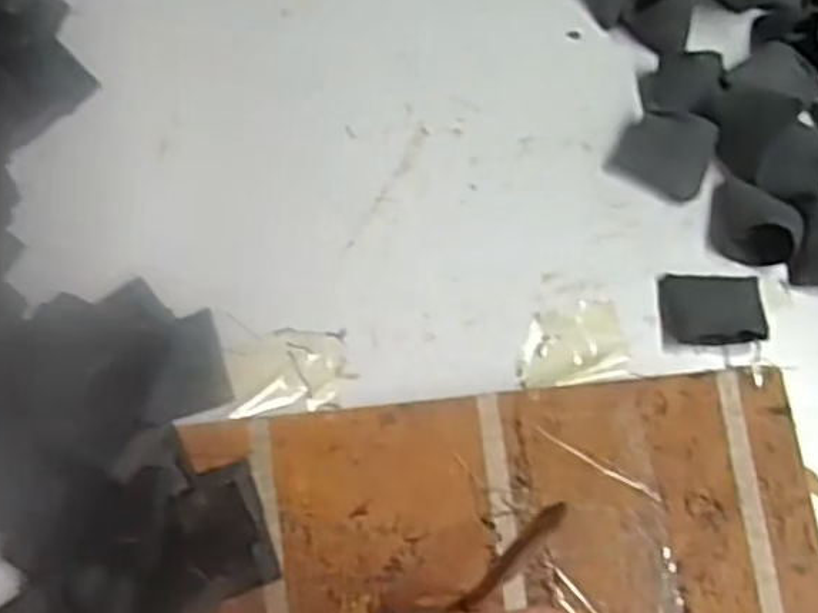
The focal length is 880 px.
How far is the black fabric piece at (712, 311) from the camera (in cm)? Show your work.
Endpoints: (658, 311), (764, 311)
Real span ≈ 5.0 cm
Span in pixels = 764 - 658 = 106 px
Depth = focal length · real span / span in pixels = 880 · 5.0 / 106 = 41.5 cm
